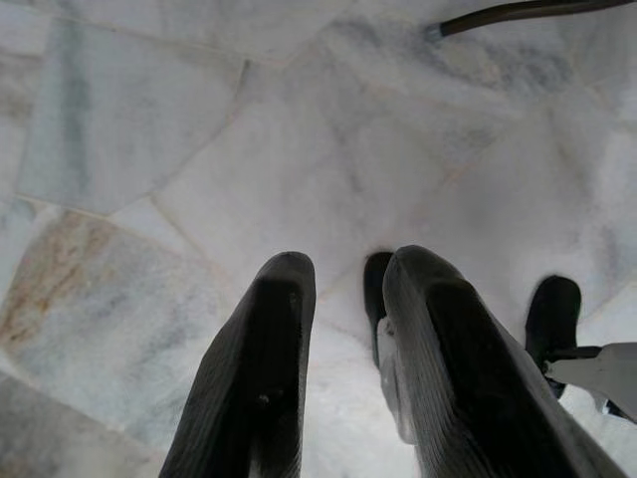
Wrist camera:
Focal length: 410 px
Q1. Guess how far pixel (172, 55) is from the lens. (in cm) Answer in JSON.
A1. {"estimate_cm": 68.2}

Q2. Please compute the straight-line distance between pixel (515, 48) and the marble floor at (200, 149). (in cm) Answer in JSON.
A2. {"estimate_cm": 54.1}

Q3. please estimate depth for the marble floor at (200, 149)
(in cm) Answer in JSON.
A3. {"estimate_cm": 67.9}

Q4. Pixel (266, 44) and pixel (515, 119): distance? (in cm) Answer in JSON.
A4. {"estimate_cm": 42.6}

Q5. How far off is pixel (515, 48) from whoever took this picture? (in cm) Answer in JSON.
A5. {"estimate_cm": 65.4}

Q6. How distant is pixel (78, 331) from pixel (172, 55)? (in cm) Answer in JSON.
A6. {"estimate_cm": 49.8}

